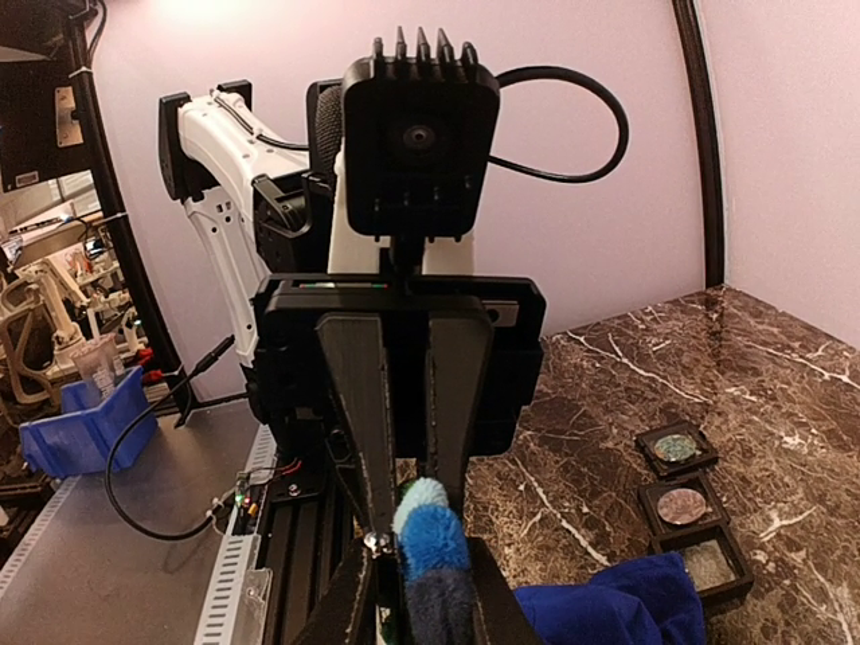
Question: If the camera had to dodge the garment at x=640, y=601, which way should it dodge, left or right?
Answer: Left

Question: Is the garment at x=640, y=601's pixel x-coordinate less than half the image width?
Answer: No

